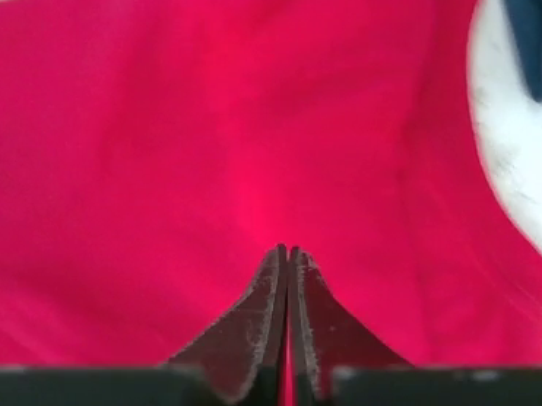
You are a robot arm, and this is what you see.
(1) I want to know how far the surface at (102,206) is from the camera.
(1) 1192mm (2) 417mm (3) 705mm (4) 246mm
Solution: 4
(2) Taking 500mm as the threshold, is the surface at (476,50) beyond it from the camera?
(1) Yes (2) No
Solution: 2
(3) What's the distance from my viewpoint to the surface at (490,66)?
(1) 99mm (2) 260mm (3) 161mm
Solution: 2
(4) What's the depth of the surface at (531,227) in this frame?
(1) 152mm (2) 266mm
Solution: 2
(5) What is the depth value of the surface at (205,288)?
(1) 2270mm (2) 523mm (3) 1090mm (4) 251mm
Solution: 4
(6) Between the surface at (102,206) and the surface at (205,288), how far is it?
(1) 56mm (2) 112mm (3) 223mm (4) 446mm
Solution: 1
